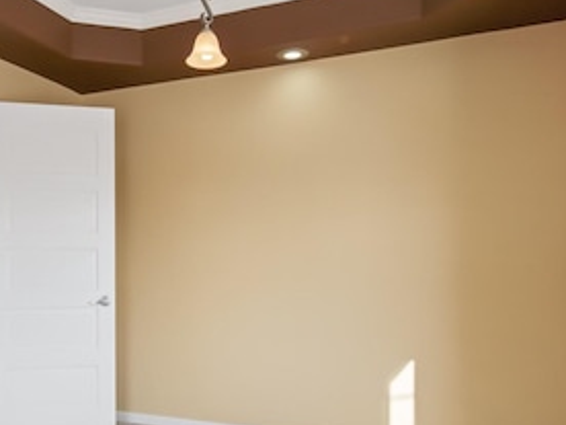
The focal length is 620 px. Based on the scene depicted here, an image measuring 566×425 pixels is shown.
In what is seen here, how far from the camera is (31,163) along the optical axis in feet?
12.0

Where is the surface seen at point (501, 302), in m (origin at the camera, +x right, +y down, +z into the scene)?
(1.19, 0.53, 3.79)

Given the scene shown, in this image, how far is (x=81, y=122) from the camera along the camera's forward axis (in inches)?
152

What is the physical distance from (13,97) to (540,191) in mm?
3171

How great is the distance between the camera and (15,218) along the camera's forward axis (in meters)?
3.56

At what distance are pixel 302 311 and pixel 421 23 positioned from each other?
5.86 feet

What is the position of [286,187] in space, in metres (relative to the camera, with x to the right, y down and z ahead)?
(-0.01, -0.15, 4.20)

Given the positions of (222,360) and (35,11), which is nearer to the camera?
(35,11)

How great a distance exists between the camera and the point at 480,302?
3.82m

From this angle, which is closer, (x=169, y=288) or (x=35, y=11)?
(x=35, y=11)

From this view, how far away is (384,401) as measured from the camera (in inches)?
153

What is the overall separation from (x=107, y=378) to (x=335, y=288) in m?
1.57

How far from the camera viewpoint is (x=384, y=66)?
13.5 ft

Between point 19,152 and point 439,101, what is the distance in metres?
2.53

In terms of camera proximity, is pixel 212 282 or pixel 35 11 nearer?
pixel 35 11

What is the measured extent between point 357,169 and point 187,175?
3.80 feet

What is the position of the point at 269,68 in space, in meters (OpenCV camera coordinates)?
(-0.12, -0.93, 4.28)

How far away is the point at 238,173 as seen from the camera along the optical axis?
14.1 feet

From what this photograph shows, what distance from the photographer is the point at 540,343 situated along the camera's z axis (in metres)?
3.71

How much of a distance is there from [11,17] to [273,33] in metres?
1.52

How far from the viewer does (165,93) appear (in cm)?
447
